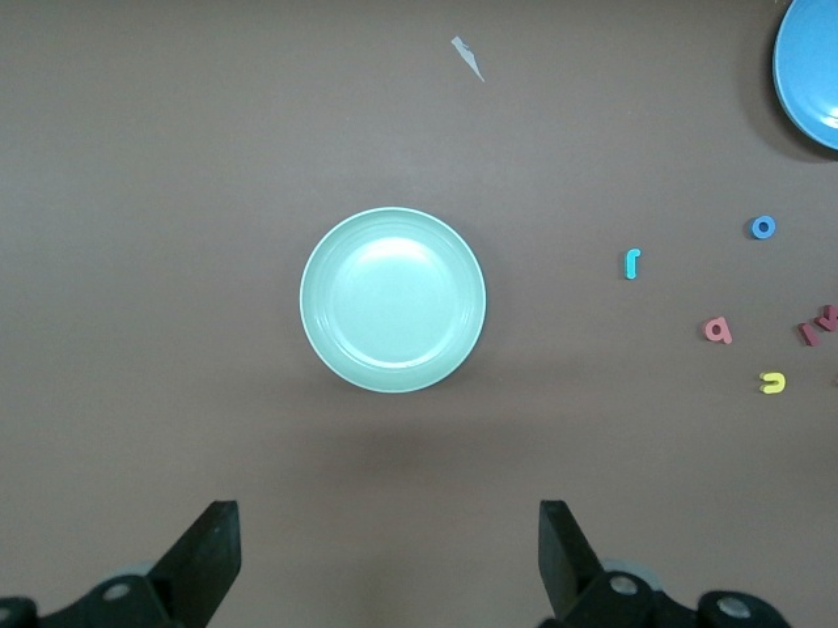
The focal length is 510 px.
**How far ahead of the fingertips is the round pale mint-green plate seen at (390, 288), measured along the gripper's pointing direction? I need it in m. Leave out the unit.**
0.397

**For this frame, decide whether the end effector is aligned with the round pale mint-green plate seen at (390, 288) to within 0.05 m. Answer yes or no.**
no

